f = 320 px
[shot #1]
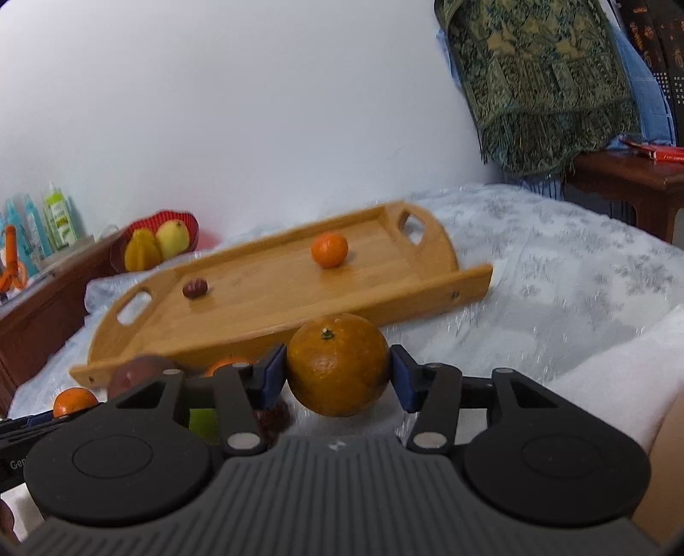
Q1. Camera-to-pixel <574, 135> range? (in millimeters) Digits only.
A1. 548

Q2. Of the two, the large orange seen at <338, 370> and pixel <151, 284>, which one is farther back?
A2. pixel <151, 284>

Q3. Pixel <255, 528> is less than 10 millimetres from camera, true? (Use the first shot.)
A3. No

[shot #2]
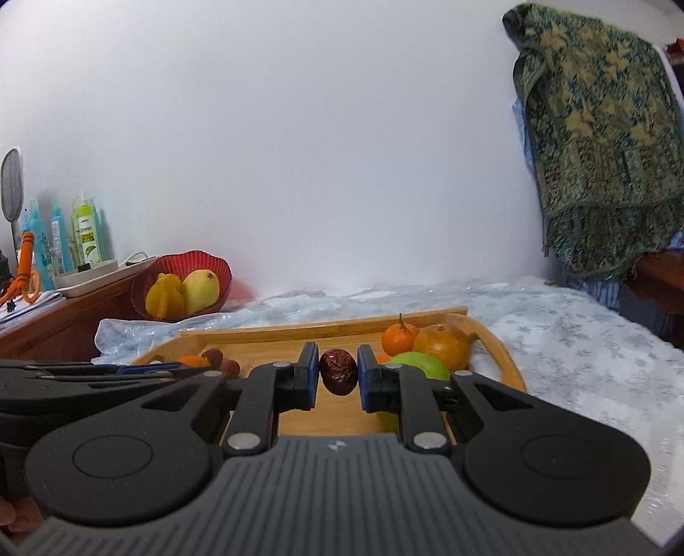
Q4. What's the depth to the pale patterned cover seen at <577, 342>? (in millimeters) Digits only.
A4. 280

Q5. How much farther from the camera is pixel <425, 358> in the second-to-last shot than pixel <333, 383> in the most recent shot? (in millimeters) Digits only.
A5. 61

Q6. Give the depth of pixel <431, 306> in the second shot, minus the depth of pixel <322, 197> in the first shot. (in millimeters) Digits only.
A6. -273

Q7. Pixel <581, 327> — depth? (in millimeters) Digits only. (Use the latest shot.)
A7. 314

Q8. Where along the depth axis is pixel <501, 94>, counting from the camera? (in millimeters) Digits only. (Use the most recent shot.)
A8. 578

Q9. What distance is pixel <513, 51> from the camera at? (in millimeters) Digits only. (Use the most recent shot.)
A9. 543

